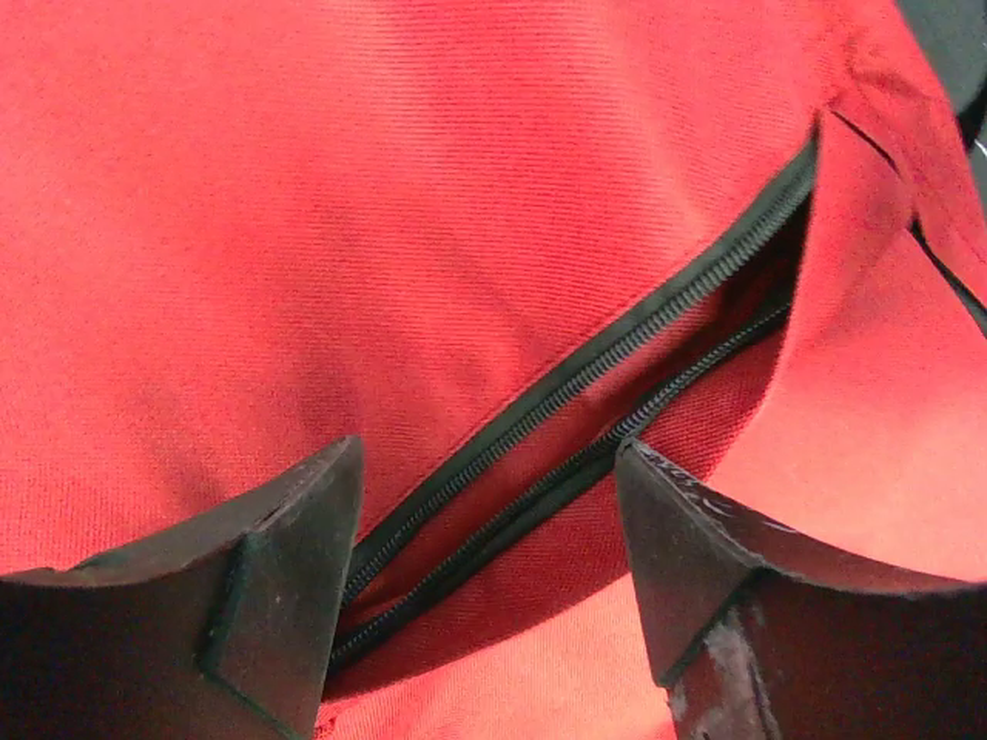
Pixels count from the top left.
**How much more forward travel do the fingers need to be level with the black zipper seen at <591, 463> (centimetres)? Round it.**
1

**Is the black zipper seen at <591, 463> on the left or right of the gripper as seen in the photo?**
right

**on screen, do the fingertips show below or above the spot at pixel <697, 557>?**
Above

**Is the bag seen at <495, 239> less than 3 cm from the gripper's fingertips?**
Nope

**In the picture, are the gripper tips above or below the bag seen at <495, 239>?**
Below

